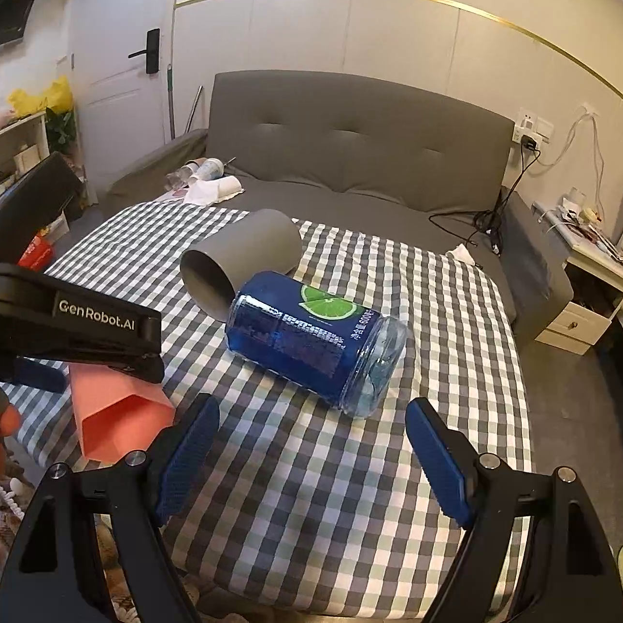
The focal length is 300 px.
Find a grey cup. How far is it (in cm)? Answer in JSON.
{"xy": [263, 240], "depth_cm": 24.3}
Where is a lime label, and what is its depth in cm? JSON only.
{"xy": [319, 303], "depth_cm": 18.7}
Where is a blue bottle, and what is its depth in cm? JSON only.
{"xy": [336, 346], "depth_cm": 16.7}
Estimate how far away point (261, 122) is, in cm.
94.1
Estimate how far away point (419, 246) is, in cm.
78.6
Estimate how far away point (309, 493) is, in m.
0.16
